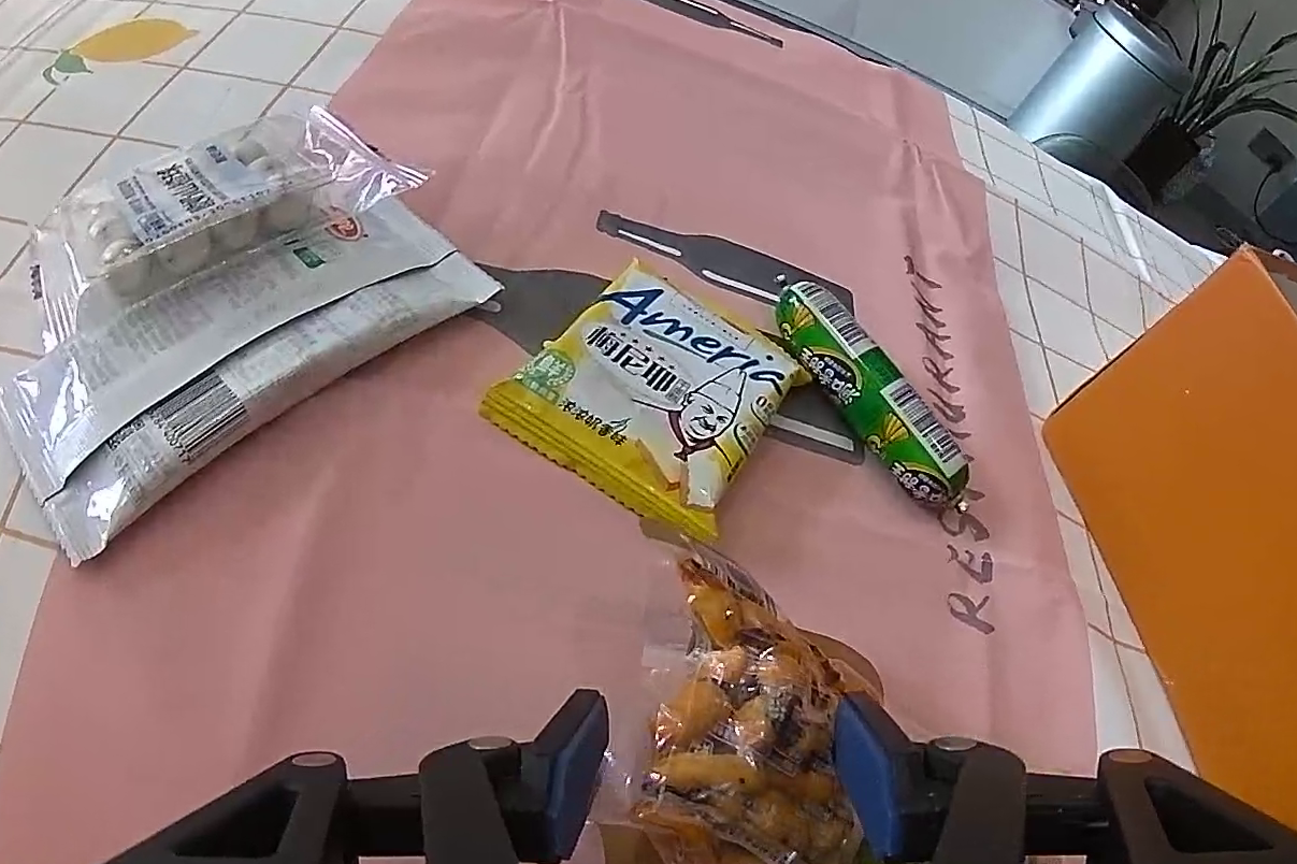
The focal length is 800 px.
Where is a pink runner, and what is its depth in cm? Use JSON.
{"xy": [378, 581], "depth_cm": 17.1}
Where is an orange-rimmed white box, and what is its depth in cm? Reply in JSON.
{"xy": [1279, 504], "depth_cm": 21.8}
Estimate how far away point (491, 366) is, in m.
0.211
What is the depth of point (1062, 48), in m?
1.410
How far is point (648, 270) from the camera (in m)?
0.242
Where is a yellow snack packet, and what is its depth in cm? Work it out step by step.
Pixel: (652, 397)
Opposite edges: (556, 338), (748, 453)
Apparent size = sqrt((748 - 556)**2 + (453 - 338)**2) = 224 px
Physical size ~ 6.0 cm
Depth = focal length * physical size / apparent size = 800 * 6.0 / 224 = 21.4 cm
